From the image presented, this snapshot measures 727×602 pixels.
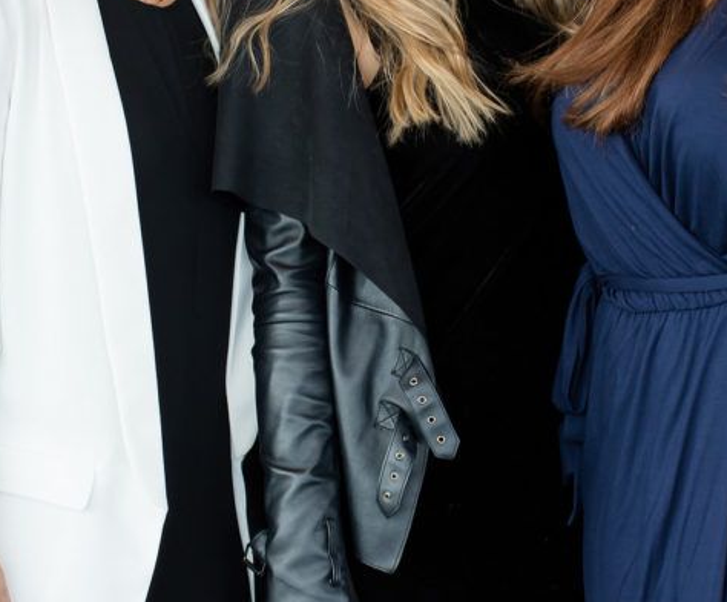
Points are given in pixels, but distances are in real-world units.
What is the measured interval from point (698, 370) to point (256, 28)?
590 mm

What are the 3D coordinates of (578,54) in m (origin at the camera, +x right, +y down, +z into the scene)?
(0.23, -0.26, 2.11)

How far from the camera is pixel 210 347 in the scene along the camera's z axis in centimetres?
217

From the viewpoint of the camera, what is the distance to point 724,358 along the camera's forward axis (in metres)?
2.04

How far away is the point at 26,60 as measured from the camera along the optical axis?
6.67ft

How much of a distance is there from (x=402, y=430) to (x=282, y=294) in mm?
195

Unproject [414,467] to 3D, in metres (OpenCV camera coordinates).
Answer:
(0.06, 0.18, 2.16)

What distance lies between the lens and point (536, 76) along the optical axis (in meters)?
2.18

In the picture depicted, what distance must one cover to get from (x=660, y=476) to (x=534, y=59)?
0.51 meters

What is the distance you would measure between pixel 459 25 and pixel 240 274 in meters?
0.37

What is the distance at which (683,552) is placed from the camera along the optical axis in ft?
6.88

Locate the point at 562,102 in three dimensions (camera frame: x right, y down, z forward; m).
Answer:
(0.21, -0.21, 2.13)

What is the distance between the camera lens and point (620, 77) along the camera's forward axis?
206 centimetres

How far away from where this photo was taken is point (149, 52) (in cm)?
215

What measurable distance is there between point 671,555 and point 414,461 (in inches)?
11.3

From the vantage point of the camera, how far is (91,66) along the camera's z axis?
2063mm

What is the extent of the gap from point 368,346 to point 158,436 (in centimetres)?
24

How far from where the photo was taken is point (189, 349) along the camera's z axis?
2.15 m
